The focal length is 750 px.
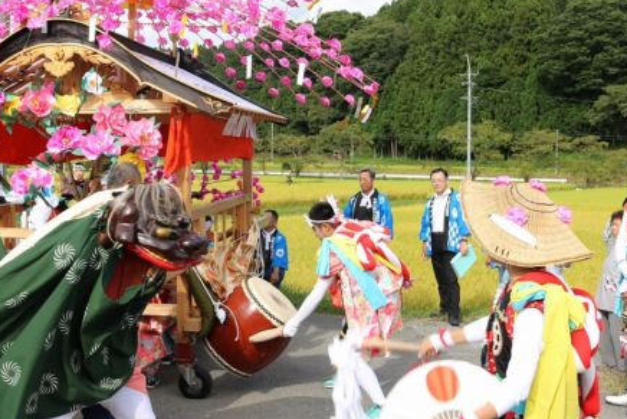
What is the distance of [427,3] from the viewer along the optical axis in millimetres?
68517

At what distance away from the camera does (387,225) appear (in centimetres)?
820

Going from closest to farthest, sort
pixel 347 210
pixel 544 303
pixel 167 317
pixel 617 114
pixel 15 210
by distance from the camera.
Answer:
pixel 544 303, pixel 167 317, pixel 15 210, pixel 347 210, pixel 617 114

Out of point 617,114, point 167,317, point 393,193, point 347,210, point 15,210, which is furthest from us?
point 617,114

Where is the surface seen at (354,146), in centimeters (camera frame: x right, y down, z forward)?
(292, -456, 5417)

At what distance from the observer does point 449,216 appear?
27.4ft

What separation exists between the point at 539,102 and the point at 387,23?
619 inches

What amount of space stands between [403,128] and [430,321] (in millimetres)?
51480

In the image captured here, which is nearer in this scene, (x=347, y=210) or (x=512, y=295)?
(x=512, y=295)

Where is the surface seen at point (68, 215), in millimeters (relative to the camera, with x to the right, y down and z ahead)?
(-1085, 25, 3234)

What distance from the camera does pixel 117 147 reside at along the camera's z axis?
196 inches

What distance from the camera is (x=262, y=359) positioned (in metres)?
5.58

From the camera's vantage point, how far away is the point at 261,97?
1766 inches

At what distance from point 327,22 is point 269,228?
5570 centimetres

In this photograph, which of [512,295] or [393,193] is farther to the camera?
[393,193]

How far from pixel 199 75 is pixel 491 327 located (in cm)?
489

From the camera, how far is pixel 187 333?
5494 mm

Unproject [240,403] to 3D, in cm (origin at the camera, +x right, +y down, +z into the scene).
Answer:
(-54, 145, 555)

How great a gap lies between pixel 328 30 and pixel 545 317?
57189mm

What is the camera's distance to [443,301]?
873 centimetres

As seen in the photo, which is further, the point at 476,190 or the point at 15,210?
the point at 15,210

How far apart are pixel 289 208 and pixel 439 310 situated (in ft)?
49.5

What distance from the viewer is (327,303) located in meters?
9.52
